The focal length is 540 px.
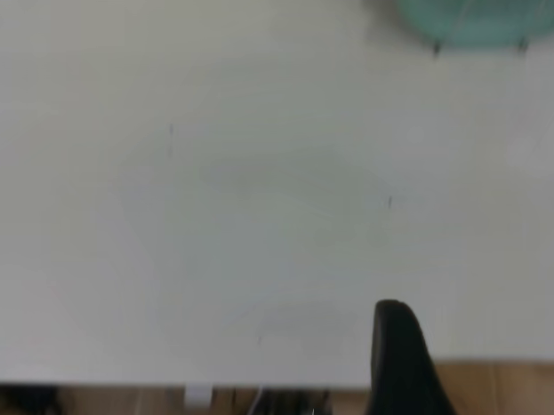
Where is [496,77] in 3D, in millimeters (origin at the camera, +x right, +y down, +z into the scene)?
(206, -122, 515)

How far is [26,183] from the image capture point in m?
0.509

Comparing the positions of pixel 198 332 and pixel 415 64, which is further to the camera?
pixel 415 64

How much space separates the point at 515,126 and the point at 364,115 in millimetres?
137

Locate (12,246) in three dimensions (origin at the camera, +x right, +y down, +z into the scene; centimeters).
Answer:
(-23.4, 3.5, 49.1)

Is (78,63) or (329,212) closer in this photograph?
(329,212)

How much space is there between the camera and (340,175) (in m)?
0.495

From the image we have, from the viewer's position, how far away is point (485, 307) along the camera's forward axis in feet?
1.481

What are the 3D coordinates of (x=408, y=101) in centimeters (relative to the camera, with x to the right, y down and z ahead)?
(12.4, -10.0, 51.3)

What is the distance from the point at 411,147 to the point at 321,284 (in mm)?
153

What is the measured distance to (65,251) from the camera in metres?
0.487

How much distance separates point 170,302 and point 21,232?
151 mm

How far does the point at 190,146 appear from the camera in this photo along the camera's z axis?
20.14 inches

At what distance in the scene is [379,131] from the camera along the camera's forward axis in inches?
19.92

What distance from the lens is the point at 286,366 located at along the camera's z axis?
445 millimetres

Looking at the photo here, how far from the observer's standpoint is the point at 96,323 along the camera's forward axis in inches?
18.32

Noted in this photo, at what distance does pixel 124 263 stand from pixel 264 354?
146mm

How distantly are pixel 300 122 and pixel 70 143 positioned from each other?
0.216 m

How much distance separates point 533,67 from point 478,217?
0.528ft

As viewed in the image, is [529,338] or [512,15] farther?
[512,15]

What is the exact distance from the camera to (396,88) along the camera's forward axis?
20.40 inches
